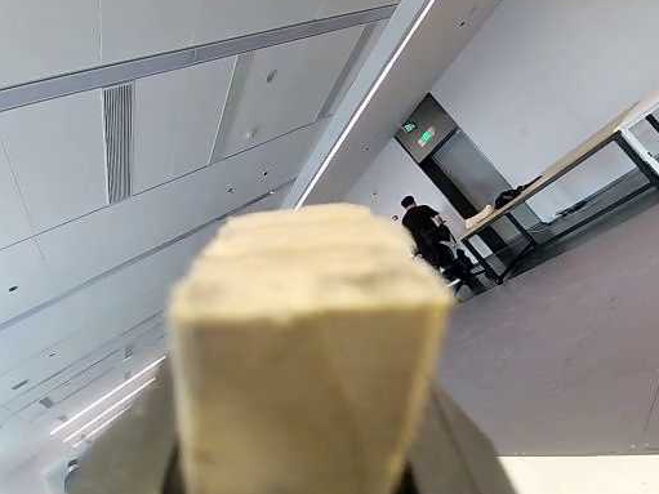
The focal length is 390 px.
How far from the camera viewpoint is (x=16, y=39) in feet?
4.618

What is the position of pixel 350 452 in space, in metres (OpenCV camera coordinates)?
(0.003, 0.030, 0.056)

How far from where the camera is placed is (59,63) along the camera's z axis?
1591 mm

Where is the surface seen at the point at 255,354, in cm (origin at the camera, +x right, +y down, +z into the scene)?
(-1.0, 1.4, 5.0)

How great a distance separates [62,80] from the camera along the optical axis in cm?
165.1

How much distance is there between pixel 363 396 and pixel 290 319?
0.016 meters

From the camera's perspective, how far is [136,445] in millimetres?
61

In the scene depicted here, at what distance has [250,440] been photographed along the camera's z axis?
0.053 meters

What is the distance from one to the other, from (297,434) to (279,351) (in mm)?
13

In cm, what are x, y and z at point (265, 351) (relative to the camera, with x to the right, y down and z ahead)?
(-0.8, 1.4, 5.0)

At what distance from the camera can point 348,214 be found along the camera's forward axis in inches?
3.37

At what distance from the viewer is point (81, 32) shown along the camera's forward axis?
156.5 cm

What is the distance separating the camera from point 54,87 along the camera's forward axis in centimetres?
164.7

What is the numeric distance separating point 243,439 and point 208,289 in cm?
2.2

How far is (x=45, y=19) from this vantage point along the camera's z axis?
1433mm
